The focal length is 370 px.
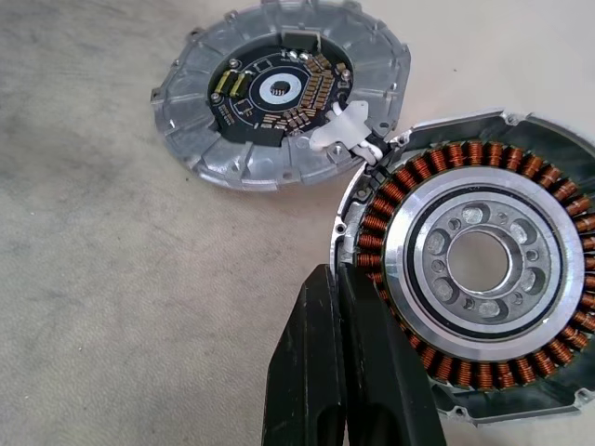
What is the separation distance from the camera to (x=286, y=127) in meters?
0.122

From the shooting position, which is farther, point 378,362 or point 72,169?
point 72,169

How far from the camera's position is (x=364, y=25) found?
0.444 feet

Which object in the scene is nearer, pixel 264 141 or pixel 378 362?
pixel 378 362

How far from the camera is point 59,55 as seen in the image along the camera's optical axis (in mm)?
156

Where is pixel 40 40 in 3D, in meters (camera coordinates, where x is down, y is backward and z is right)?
(-0.079, -0.156, -0.109)

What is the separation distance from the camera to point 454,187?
0.328 feet

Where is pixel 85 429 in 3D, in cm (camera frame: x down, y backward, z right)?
(5.9, -10.4, -6.0)

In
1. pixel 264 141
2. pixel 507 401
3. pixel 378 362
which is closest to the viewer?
pixel 378 362

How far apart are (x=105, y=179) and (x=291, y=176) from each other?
7.3cm

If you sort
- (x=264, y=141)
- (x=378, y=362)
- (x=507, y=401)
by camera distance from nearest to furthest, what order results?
(x=378, y=362), (x=507, y=401), (x=264, y=141)

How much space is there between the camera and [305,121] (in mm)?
123

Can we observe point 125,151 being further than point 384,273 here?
Yes

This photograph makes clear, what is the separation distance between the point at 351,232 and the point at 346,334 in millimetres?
36

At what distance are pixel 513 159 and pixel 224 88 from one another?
98mm

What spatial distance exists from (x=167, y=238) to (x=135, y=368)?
44 millimetres

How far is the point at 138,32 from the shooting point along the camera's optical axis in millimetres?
169

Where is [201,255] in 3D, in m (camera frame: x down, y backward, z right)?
(0.011, -0.129, -0.032)

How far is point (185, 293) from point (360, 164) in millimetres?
73

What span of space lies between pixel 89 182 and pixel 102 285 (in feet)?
0.133

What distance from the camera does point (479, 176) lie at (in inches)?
3.98

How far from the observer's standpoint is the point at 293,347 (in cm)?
6.9

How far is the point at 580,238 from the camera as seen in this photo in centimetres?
9.9
